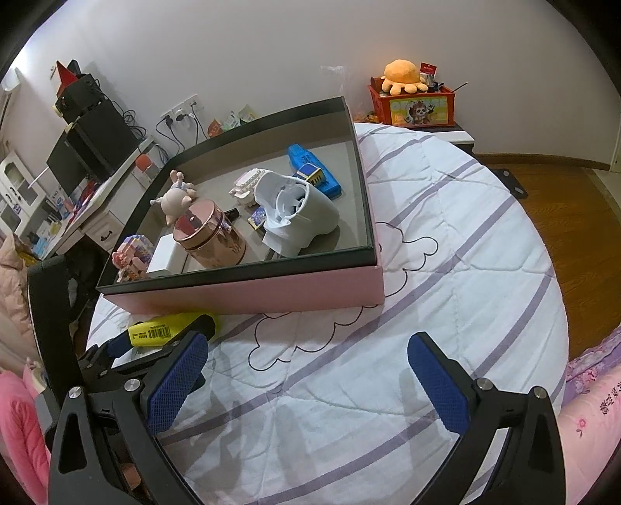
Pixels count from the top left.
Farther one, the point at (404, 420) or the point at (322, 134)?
the point at (322, 134)
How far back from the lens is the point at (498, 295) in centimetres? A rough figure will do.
12 cm
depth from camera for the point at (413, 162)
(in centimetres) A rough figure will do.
21 cm
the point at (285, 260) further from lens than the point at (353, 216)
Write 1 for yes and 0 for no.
0
